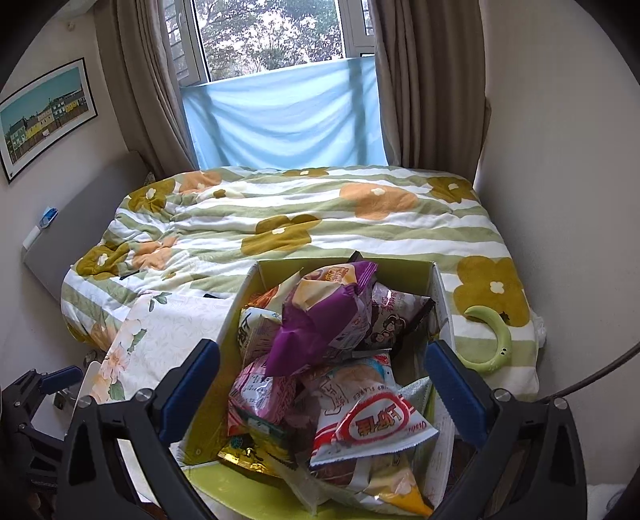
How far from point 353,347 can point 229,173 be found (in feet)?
4.339

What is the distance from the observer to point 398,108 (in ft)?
3.128

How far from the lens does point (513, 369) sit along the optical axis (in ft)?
1.400

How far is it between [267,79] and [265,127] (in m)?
0.322

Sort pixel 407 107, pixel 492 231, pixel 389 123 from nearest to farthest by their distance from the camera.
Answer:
1. pixel 492 231
2. pixel 407 107
3. pixel 389 123

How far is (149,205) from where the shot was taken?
1049 mm

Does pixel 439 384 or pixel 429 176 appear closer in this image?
pixel 439 384

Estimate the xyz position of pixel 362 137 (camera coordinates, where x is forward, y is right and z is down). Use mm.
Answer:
(1271, 241, -791)

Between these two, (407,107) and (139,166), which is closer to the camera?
(407,107)

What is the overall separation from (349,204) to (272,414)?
0.812 metres

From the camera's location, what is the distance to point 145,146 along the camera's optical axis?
3.794ft

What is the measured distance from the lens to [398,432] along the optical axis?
0.164 m

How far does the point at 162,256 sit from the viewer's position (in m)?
0.909

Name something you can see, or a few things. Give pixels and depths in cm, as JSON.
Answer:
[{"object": "shiny purple snack bag", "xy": [320, 320], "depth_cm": 18.6}, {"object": "striped flower blanket", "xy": [320, 208], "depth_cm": 89.7}]

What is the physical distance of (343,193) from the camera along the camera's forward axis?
0.924 m

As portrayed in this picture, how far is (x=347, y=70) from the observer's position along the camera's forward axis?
980 millimetres

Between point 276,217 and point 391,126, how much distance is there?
74.9 centimetres

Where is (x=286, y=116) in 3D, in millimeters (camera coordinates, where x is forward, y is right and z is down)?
(1223, -206, -921)
